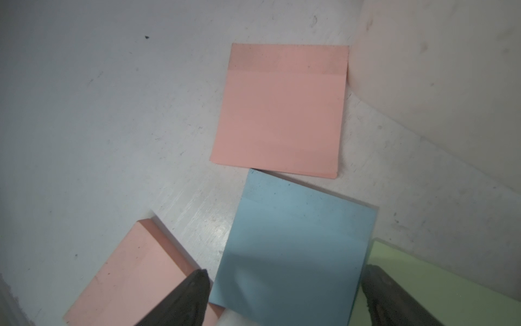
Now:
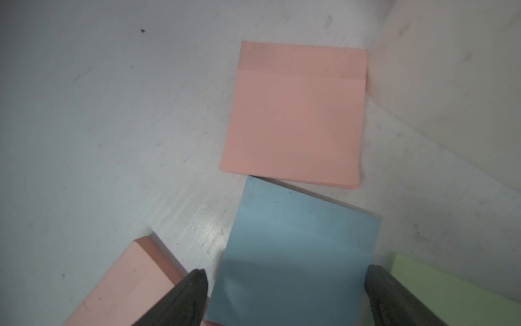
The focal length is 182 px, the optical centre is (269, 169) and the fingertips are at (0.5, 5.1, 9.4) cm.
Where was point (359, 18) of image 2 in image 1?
[343, 17]
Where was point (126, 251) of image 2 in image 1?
[130, 231]
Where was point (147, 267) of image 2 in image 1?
[149, 245]
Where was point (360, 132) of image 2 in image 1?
[341, 125]
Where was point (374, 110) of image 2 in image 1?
[356, 104]
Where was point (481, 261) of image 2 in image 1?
[460, 249]
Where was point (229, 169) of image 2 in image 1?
[220, 161]
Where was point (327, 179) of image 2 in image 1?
[309, 170]
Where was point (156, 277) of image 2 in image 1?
[158, 253]
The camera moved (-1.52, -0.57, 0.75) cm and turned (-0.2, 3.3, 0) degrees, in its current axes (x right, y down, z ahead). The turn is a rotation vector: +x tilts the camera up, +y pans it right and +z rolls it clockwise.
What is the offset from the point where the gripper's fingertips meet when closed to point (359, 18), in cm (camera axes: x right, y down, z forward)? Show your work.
Match in image 1: (343, 17)
Lens distortion: small
With the camera's turn undone = (343, 17) rotated by (0.2, -3.3, 0) degrees = (331, 19)
Disparity in x = 331 - 359 = -28 px
Pixels from centre = 331 - 269 = 62 px
Depth = (focal length * move right - pixels from centre * move ahead) / disparity = (182 * (-1.52) - 62 * 0.75) / (-28) = (-276.64 - 46.5) / (-28) = -323.14 / (-28) = 11.5 cm
Right of the camera ≈ 5.7 cm
Down from the camera ≈ -8.9 cm
From the fingertips = (right, down, depth) - fingertips = (5.7, -8.9, 11.5) - (0.5, 5.1, 9.4) = (5.2, -14.0, 2.1) cm
If I closed now, would that point be between the fingertips? no
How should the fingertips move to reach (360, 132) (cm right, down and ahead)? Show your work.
Match in image 1: (341, 125)
Lens distortion: small
With the camera's turn undone = (341, 125) rotated by (0.2, -3.3, 0) degrees = (329, 125)
Disparity in x = 329 - 360 = -31 px
Pixels from centre = 329 - 269 = 60 px
Depth = (focal length * move right - pixels from centre * move ahead) / disparity = (182 * (-1.52) - 60 * 0.75) / (-31) = (-276.64 - 45) / (-31) = -321.64 / (-31) = 10.4 cm
Right of the camera = (x - centre x) * depth / focal length = (360 - 269) * 10.4 / 182 = 5.2 cm
Down from the camera = (y - centre y) * depth / focal length = (132 - 169) * 10.4 / 182 = -2.1 cm
From the fingertips = (right, down, depth) - fingertips = (5.2, -2.1, 10.4) - (0.5, 5.1, 9.4) = (4.7, -7.2, 1.0) cm
If I closed now, would that point be between the fingertips? no
